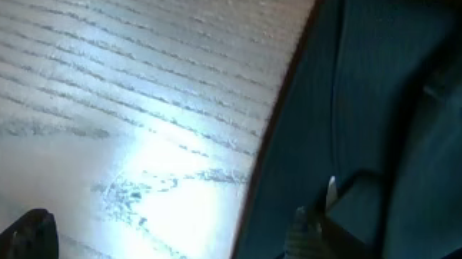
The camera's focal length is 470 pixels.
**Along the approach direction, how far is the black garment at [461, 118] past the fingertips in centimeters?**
Around 8.7 centimeters to go.

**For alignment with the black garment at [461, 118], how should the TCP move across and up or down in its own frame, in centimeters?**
It's 11.6 centimeters to the right and 2.7 centimeters down.

